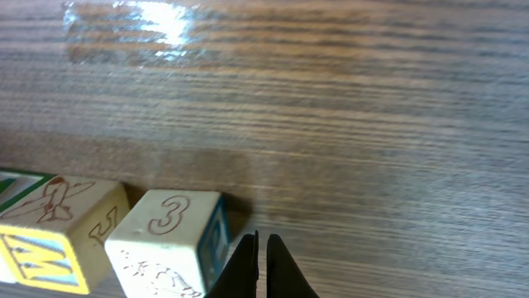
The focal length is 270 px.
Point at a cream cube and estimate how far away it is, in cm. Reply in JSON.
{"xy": [166, 245], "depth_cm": 8.1}
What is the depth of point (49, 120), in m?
0.098
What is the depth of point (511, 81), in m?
0.072
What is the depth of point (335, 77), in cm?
7.8
